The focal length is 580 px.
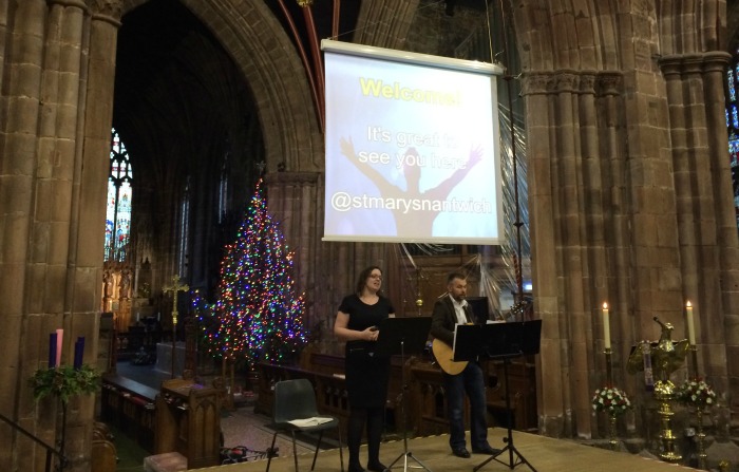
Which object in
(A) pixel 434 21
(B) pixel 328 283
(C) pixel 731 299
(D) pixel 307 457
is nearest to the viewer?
(D) pixel 307 457

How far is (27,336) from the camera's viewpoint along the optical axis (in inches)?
175

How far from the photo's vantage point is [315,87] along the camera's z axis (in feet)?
45.0

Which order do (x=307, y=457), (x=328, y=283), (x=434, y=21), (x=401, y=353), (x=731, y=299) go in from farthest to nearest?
(x=434, y=21) → (x=328, y=283) → (x=731, y=299) → (x=307, y=457) → (x=401, y=353)

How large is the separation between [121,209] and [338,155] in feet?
78.8

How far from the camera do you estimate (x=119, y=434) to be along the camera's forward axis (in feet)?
30.1

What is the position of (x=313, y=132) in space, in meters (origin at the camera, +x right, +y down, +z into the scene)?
(-1.38, -2.52, 14.23)

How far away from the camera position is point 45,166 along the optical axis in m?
4.63

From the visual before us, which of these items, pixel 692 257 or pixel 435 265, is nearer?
pixel 692 257

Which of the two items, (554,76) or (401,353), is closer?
(401,353)

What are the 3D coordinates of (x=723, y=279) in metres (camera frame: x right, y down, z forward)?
(4.28, 0.52, 7.05)

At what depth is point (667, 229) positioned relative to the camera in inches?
273

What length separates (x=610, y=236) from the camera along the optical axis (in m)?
7.08

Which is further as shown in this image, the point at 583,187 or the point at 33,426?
the point at 583,187

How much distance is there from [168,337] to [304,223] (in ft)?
38.3

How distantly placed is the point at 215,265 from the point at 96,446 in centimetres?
1672

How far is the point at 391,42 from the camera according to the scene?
13.1 m

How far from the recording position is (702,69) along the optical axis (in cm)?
728

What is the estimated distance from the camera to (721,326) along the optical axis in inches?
270

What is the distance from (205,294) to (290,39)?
11700 mm

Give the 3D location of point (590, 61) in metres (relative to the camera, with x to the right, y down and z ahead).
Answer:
(2.78, -2.19, 7.34)

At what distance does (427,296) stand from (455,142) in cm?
783

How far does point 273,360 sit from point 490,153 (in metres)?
7.12
